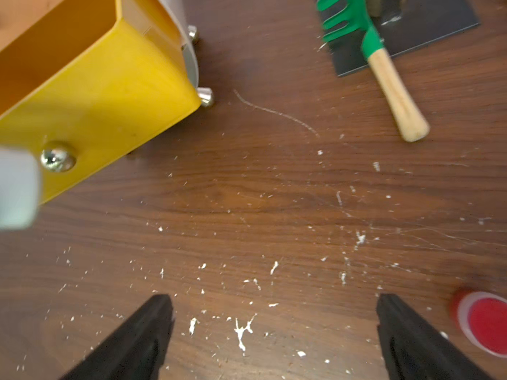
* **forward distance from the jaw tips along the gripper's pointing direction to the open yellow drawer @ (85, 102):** 10.9 cm
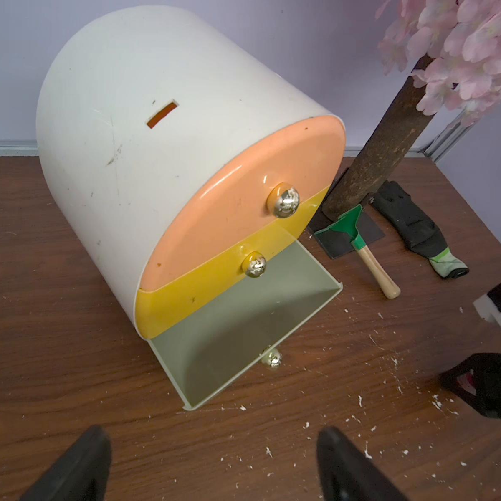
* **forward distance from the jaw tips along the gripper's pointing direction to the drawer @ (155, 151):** 11.9 cm
